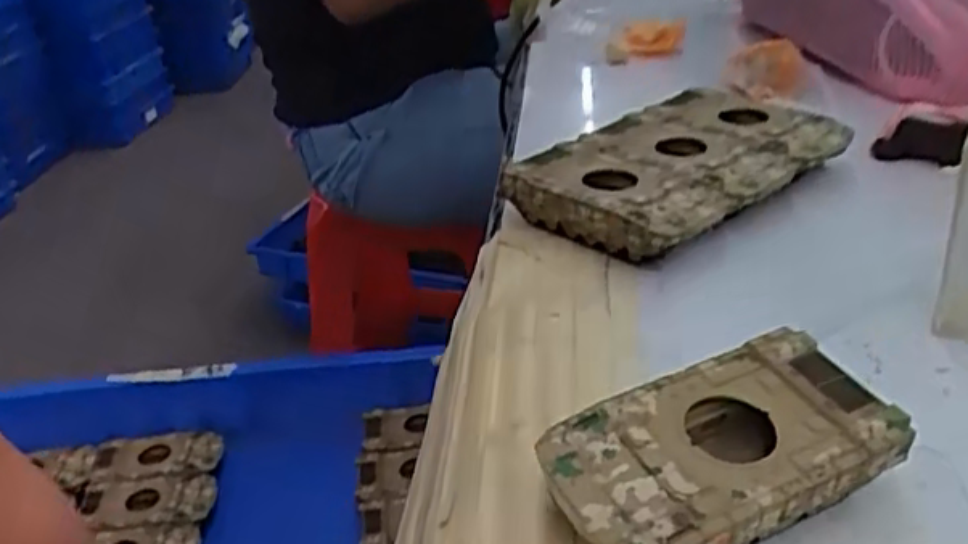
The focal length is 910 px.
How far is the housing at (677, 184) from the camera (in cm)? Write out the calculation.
Opposite edges: (502, 193), (852, 131)
Real size ~ 16.8 cm
Size in the image = sqrt((852 - 502)**2 + (193 - 131)**2) = 355 px
Distance from the camera = focal length * real size / size in the image = 910 * 16.8 / 355 = 43.1 cm
